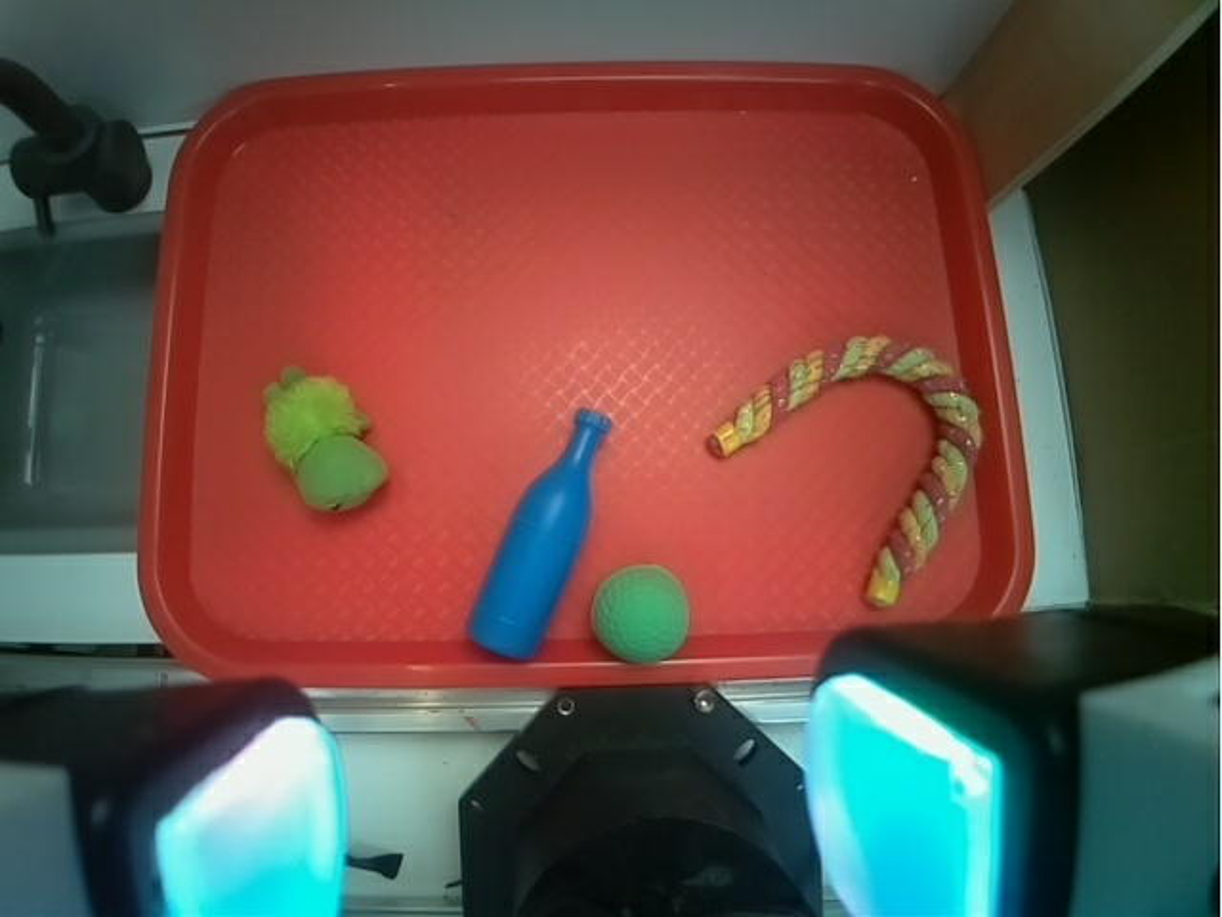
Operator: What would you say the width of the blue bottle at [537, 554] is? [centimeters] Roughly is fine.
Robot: Around 3 centimeters across.
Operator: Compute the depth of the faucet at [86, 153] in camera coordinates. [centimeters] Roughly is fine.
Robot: Looks like 28 centimeters.
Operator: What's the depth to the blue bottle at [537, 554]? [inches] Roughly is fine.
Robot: 10 inches or so.
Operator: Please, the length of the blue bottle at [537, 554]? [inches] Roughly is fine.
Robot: Somewhere around 4 inches.
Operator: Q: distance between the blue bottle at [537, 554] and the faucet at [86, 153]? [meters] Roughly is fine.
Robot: 0.29 meters
